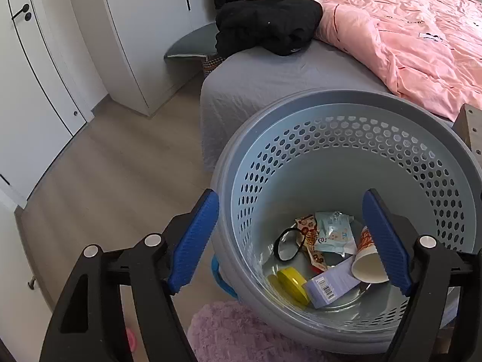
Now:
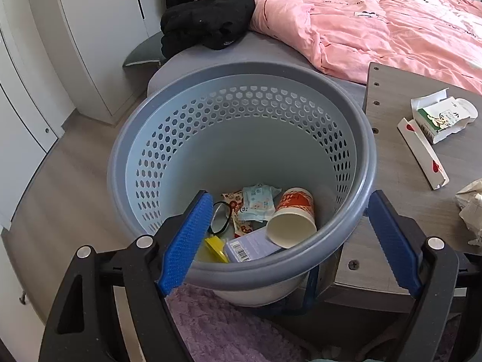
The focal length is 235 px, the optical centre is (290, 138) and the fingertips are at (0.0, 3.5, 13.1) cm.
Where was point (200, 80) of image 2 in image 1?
[303, 105]
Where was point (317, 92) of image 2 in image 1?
[435, 137]
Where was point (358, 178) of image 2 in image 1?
out of view
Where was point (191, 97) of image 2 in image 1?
[294, 122]
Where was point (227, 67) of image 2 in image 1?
[332, 94]
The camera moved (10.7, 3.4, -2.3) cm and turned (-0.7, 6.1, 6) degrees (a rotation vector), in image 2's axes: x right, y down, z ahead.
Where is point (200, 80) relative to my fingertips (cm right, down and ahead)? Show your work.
In image 1: (303, 105)
Lens distortion: too large to triangulate
Depth ≈ 28.6 cm
Right of the camera ≈ -11.8 cm
Down from the camera ≈ -7.7 cm
Offset = (right, down, depth) - fingertips = (-11.8, -7.7, 28.6) - (0.0, 3.5, 13.1) = (-11.8, -11.2, 15.5) cm
If I closed now, would that point be between the fingertips? no
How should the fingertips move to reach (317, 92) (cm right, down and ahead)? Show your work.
In image 1: (435, 137)
Lens distortion: too large to triangulate
Depth ≈ 27.4 cm
Right of the camera = (x - centre x) × depth / focal length = (317 - 290) × 27.4 / 235 = 3.1 cm
Down from the camera = (y - centre y) × depth / focal length = (92 - 138) × 27.4 / 235 = -5.4 cm
Offset = (right, down, depth) - fingertips = (3.1, -5.4, 27.4) - (0.0, 3.5, 13.1) = (3.1, -8.9, 14.3) cm
If I closed now, would that point be between the fingertips? no
